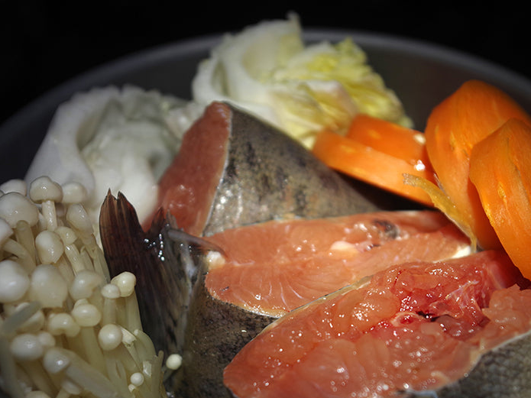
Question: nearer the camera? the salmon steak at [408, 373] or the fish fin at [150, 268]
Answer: The salmon steak, it seems.

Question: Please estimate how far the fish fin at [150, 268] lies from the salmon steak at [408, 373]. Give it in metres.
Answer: The distance is about 0.079 metres.

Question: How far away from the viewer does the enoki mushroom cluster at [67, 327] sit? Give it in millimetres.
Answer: I'd estimate 217 millimetres.

